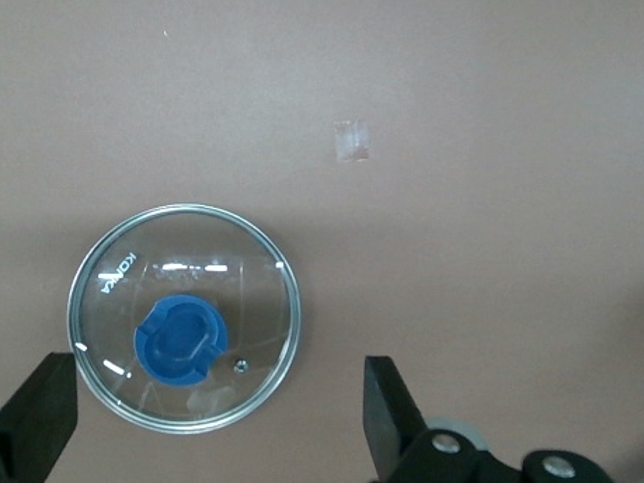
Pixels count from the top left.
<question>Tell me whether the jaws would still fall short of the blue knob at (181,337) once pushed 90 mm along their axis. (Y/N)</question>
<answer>Y.</answer>
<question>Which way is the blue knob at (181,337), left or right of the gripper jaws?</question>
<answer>Should be left.</answer>
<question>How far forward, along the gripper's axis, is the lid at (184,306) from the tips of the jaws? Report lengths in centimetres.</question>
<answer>The lid at (184,306): 18.9 cm.</answer>
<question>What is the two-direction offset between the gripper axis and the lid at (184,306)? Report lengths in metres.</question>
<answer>Move 0.037 m left and 0.048 m down.</answer>
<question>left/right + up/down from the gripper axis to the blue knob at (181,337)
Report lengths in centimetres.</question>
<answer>Shift 3.9 cm left and 6.8 cm down.</answer>
